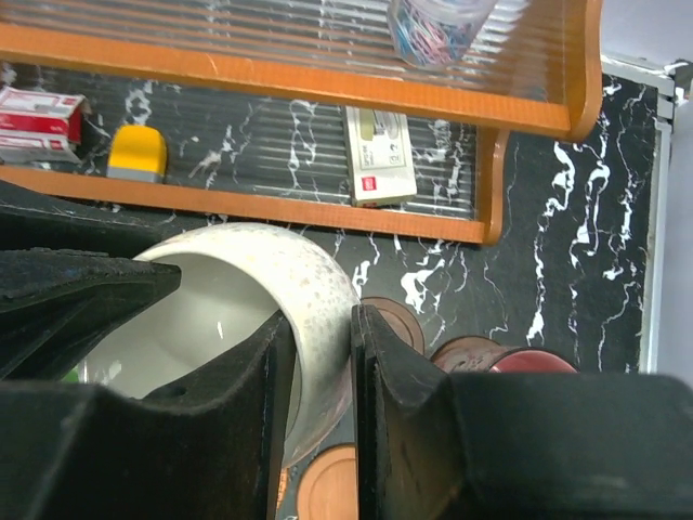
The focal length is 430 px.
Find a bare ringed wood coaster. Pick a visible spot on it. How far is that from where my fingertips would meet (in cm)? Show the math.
Where the fingertips would meet: at (324, 312), depth ≈ 14.9 cm
Bare ringed wood coaster: at (397, 316), depth ≈ 39.3 cm
Ahead = object depth − fingertip depth = 39.3 − 14.9 = 24.4 cm
Right of the fingertips ≈ 5.5 cm
Down from the fingertips ≈ 3.2 cm
Straight-line distance = √(ahead² + right² + down²) = √(24.4² + 5.5² + 3.2²) = 25.2 cm
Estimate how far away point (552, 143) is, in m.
0.451
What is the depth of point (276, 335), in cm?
10.9
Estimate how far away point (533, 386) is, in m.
0.034
